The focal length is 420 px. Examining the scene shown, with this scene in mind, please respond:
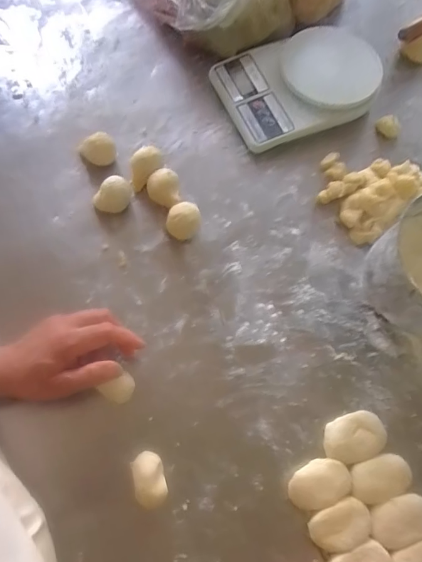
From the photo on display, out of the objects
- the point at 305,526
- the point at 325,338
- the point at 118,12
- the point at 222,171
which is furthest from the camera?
the point at 118,12

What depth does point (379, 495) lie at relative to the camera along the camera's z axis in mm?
448

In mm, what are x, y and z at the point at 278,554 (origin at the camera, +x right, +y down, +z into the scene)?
(67, 288, 418)

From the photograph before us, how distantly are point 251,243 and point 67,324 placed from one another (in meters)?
0.259

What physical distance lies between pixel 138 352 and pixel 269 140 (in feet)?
1.095

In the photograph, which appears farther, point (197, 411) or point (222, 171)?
point (222, 171)

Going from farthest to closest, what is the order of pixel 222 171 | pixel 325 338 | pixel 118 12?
pixel 118 12, pixel 222 171, pixel 325 338

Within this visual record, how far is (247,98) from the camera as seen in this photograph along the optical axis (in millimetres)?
624

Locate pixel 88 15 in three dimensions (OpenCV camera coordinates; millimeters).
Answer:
(-191, -385, 647)

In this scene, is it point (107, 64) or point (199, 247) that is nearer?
point (199, 247)

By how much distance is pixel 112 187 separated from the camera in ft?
1.721

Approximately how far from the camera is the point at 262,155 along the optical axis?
0.605m

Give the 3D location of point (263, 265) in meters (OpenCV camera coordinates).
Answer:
(0.058, -0.012, 0.547)

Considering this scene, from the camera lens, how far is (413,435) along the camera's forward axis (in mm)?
499

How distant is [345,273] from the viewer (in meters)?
0.560

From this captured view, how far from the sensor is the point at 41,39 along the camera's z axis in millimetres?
624

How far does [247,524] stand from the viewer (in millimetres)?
425

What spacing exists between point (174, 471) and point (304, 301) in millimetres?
257

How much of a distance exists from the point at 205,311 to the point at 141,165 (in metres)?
0.198

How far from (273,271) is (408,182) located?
196 mm

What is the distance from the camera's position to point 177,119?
24.01 inches

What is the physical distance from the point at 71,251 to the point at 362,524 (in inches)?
17.34
